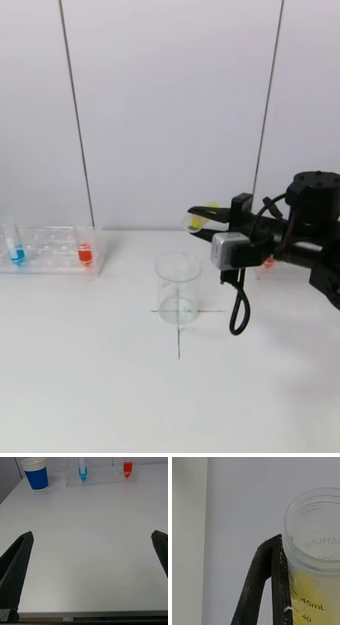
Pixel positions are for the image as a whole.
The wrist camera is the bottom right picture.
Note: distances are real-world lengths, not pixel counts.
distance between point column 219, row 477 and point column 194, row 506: 6 centimetres
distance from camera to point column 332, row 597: 11 centimetres
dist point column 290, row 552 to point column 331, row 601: 2 centimetres
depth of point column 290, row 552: 11 centimetres
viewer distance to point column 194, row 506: 41 centimetres
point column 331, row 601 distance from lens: 11 centimetres
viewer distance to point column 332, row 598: 11 centimetres
